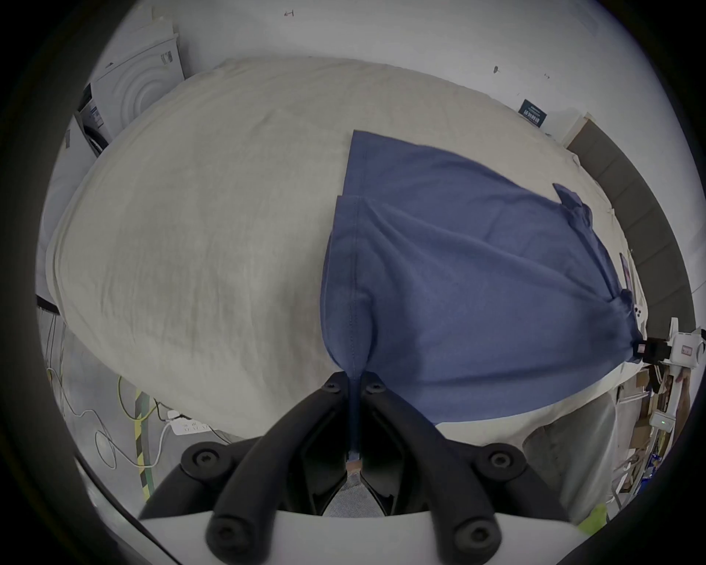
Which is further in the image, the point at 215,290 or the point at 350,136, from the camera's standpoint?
the point at 350,136

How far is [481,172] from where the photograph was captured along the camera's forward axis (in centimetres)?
22.9

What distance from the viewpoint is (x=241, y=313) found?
142 mm

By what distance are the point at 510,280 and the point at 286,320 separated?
0.22 meters

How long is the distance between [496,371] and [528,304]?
3.42 inches

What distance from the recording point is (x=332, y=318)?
0.476ft

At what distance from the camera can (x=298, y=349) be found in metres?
0.14

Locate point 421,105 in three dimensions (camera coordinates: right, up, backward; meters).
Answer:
(0.142, 0.375, -0.319)

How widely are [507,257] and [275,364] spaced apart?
240 mm

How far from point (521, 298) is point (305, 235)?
0.751 feet

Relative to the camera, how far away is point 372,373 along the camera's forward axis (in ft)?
0.35

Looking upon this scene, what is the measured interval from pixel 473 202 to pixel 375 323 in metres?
0.18

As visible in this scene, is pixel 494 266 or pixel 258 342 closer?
pixel 258 342

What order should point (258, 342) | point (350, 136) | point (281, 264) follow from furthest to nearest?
point (350, 136), point (281, 264), point (258, 342)

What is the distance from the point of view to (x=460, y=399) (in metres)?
0.14

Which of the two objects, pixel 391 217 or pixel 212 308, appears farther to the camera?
pixel 391 217

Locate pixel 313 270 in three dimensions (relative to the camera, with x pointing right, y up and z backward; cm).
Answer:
(-3.1, 1.0, -16.1)

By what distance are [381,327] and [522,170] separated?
441 mm

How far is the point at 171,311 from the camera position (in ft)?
0.44

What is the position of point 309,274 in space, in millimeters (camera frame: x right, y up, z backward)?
(-35, 7, -159)

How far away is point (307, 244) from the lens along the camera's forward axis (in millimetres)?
168

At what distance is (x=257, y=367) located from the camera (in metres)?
0.13

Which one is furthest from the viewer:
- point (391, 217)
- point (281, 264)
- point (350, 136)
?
point (350, 136)
